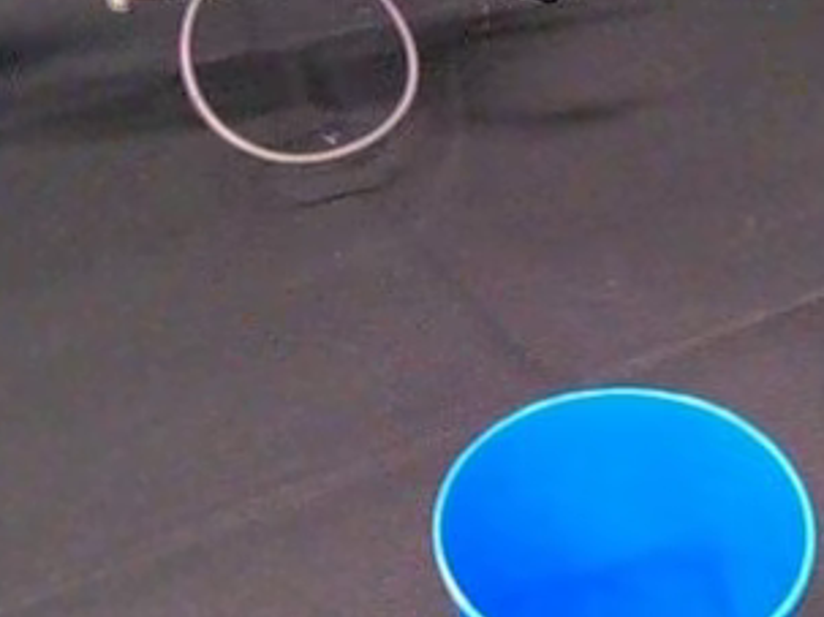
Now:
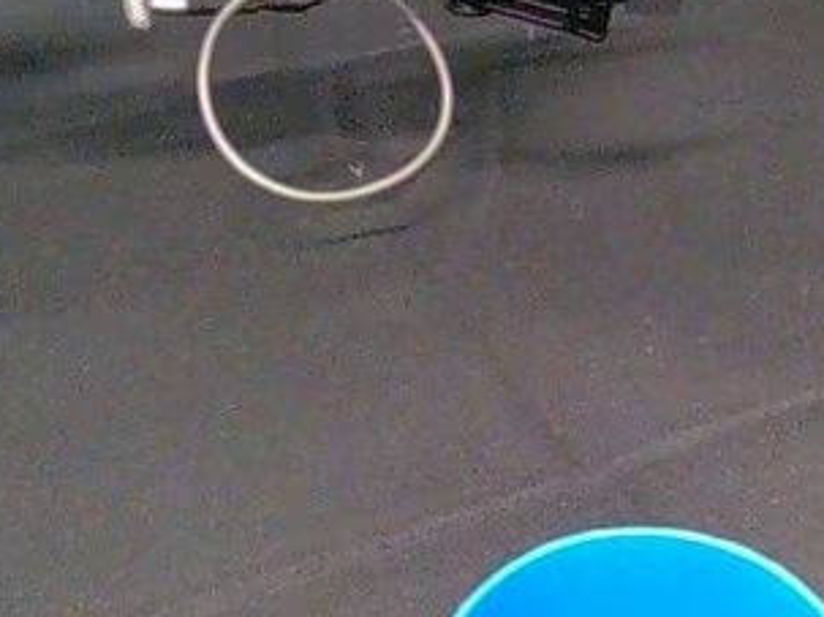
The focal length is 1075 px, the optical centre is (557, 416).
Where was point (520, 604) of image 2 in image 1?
[508, 456]
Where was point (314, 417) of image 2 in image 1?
[306, 356]
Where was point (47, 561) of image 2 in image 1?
[71, 492]
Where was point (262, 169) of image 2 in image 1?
[245, 137]
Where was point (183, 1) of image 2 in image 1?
out of view
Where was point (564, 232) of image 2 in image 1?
[527, 184]
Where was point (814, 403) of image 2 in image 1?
[763, 321]
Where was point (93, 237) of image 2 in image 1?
[86, 210]
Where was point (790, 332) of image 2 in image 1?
[739, 262]
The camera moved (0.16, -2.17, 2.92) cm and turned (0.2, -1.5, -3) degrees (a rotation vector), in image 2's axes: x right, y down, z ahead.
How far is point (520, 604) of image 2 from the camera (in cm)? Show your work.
Match in image 1: (508, 456)
Lens distortion: small
Without the rotation = (508, 456) rotated by (-0.2, 1.5, 3) degrees = (534, 458)
Shift in y = 458 - 604 = -146 px
Pixels from centre = 458 - 416 = 42 px
Depth = (focal length × move down - pixels from centre × move ahead) / shift = (1075 × (-2.17) - 42 × 2.92) / (-146) = (-2332.75 - 122.64) / (-146) = -2455.39 / (-146) = 16.8 cm
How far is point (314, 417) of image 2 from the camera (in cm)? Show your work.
Match in image 1: (306, 356)
Lens distortion: small
Without the rotation = (306, 356) rotated by (-0.2, 1.5, 3) degrees = (339, 348)
Shift in y = 348 - 417 = -69 px
Pixels from centre = 348 - 416 = -68 px
Depth = (focal length × move down - pixels from centre × move ahead) / shift = (1075 × (-2.17) - (-68) × 2.92) / (-69) = (-2332.75 - (-198.56)) / (-69) = -2134.19 / (-69) = 30.9 cm
